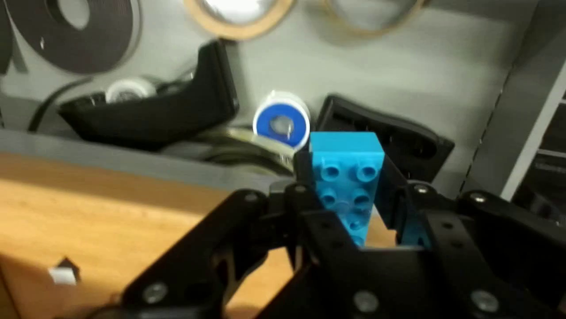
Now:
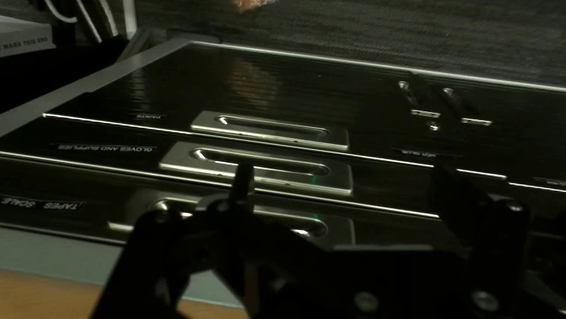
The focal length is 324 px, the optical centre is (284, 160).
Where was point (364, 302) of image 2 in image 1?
on the gripper
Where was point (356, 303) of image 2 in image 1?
on the gripper
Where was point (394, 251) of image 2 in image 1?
on the gripper
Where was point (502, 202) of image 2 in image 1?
on the gripper
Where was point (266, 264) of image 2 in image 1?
on the gripper
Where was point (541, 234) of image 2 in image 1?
on the gripper
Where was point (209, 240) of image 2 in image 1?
on the gripper
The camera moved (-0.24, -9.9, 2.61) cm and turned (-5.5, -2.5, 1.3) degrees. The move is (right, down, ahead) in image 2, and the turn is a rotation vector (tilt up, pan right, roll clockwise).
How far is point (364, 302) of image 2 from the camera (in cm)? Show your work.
Same point in image 1: it moves with the camera, so can't triangulate
Depth by eye ≈ 6.9 cm
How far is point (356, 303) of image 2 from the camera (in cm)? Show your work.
Same point in image 1: it moves with the camera, so can't triangulate
Depth by eye ≈ 6.8 cm
